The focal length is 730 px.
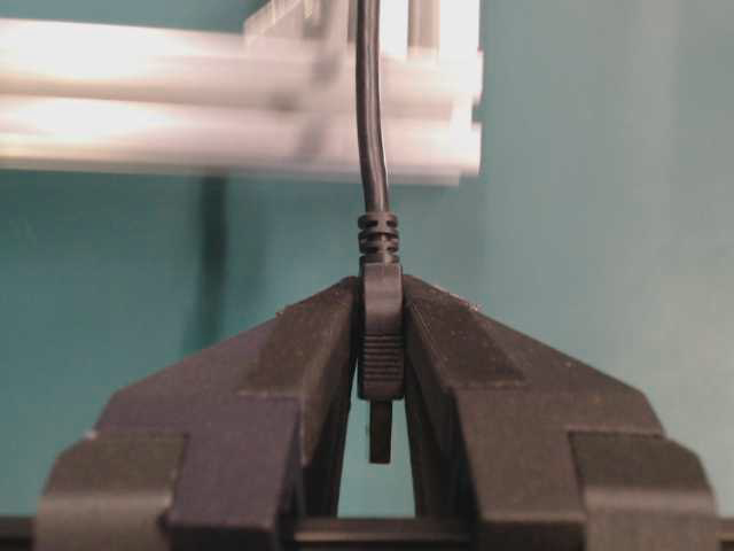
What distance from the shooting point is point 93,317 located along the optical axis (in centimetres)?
19.5

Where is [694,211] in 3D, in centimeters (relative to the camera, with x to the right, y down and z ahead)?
(10.3, -1.8, 22.0)

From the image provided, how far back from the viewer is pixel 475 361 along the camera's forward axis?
0.09 metres

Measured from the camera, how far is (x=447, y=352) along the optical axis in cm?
9.7

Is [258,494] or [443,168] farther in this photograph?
[443,168]

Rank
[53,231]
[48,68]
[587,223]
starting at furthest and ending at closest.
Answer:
[587,223], [53,231], [48,68]

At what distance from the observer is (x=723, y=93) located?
22.2cm

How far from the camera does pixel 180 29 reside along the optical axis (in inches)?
7.86

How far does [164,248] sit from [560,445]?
0.15m

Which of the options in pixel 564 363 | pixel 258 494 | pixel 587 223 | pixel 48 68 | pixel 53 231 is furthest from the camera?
pixel 587 223

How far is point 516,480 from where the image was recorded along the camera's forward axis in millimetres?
69

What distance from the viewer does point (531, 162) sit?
213 millimetres

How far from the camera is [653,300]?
0.714ft

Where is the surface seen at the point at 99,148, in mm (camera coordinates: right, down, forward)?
(-62, -30, 176)

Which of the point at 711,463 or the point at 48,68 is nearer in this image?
the point at 48,68

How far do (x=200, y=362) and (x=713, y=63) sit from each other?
7.79 inches

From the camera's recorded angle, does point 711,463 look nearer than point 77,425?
No

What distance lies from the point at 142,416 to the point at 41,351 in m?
0.13

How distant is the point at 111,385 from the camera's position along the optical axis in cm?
19.6

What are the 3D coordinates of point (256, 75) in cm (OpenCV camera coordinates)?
(-2.4, -4.8, 18.0)

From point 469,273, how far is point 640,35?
0.09 metres

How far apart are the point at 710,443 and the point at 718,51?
0.12 meters

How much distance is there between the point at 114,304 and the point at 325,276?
0.06 metres
